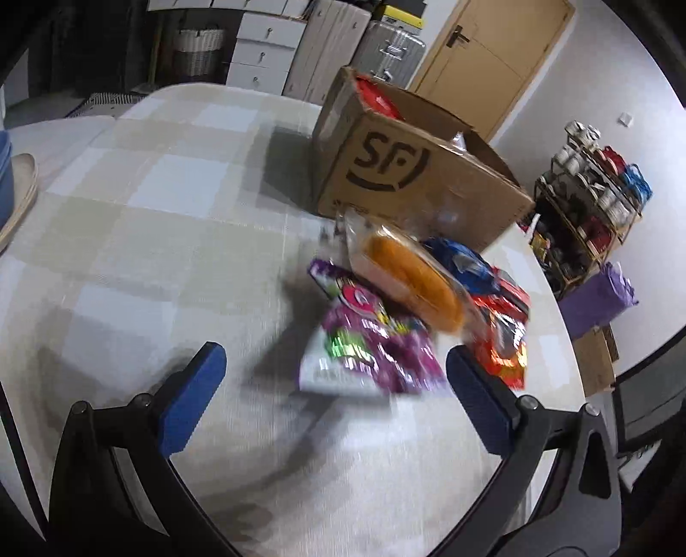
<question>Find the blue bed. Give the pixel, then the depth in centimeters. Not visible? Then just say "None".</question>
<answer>None</answer>
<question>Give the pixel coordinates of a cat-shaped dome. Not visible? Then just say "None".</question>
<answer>None</answer>
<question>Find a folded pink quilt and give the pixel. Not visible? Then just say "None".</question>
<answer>None</answer>
<question>Which is farther from the spot the photo was taken from, the beige-and-white checked tablecloth at x=172, y=214 or point x=354, y=307? Not visible? Then just say "None".</question>
<answer>The beige-and-white checked tablecloth at x=172, y=214.</answer>
<question>Where in the image can you see the black SF logo? Not visible? Then just say "None".</question>
<answer>x=407, y=172</answer>
<question>Could you check which is nearer to the camera, point x=224, y=179 or the crinkly purple foil snack bag? Not visible? Then just say "None".</question>
<answer>The crinkly purple foil snack bag.</answer>
